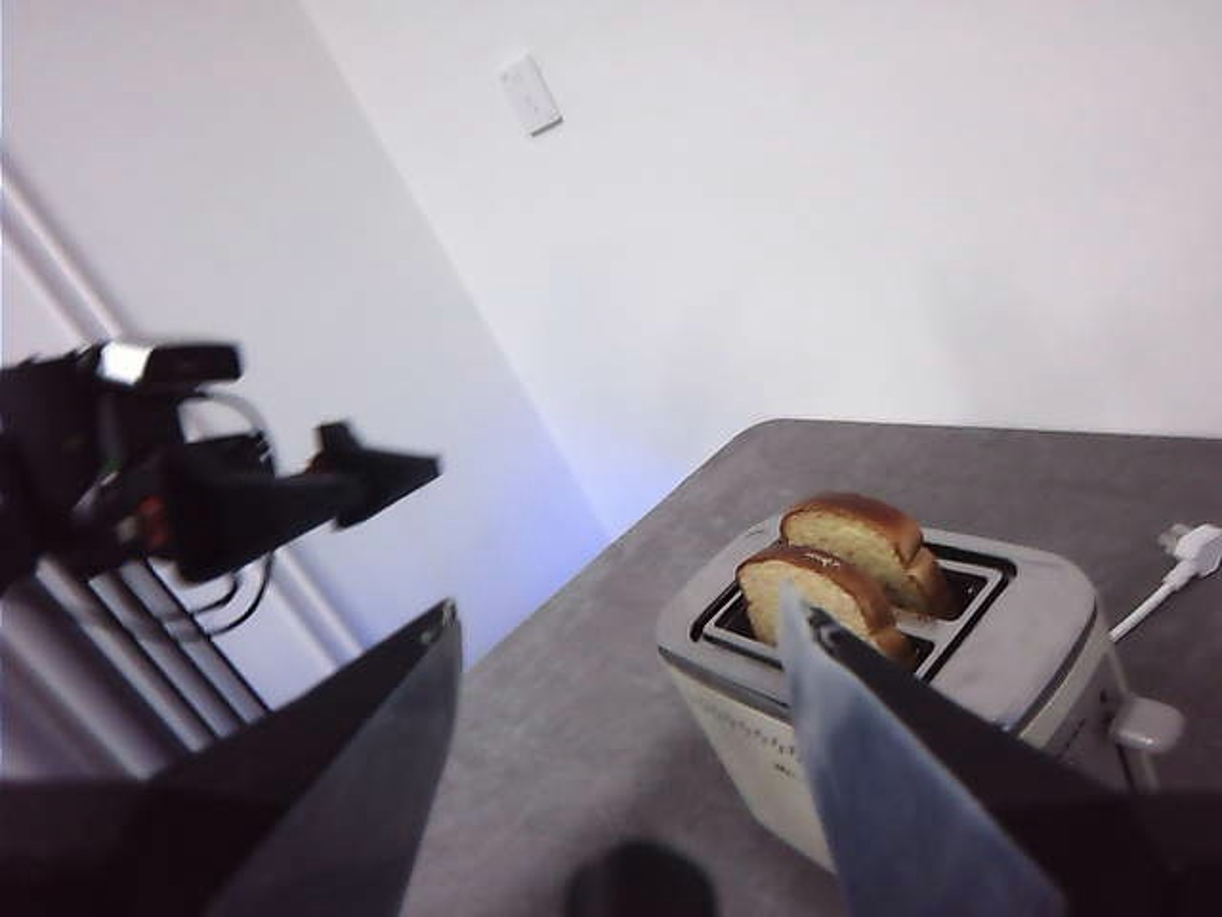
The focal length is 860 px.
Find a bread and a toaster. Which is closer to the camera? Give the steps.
Bread: pixel (867, 533), depth ≈ 49.4 cm
Toaster: pixel (1024, 658), depth ≈ 41.2 cm
Compare the depths: 41.2 < 49.4
Closer to the camera: toaster
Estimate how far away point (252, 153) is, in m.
1.476
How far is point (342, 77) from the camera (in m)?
1.557
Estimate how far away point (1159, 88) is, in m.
0.639
